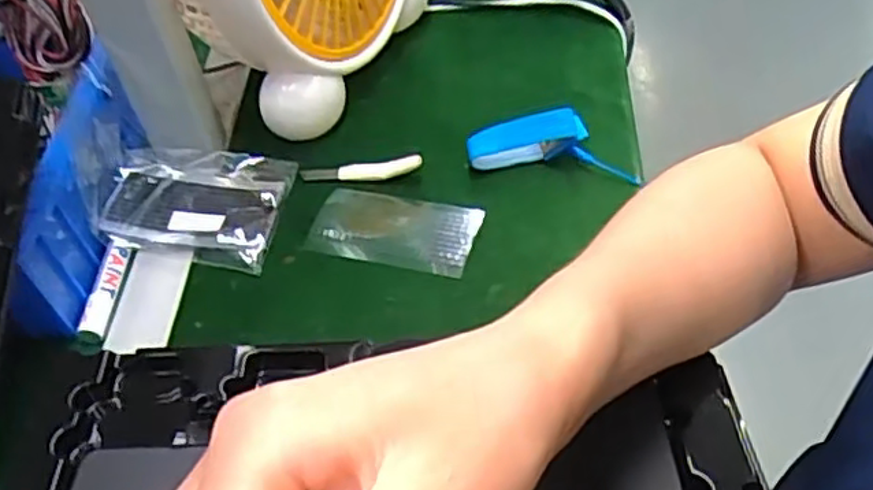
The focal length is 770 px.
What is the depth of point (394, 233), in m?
0.52
